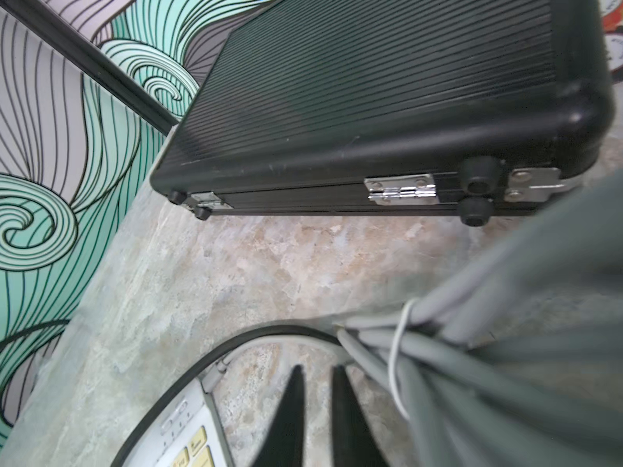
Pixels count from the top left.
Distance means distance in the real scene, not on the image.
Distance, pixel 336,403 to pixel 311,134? about 0.120 meters
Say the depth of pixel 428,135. about 0.108 meters
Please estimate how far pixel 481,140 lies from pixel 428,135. about 0.019 meters
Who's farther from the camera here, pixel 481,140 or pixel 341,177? pixel 341,177
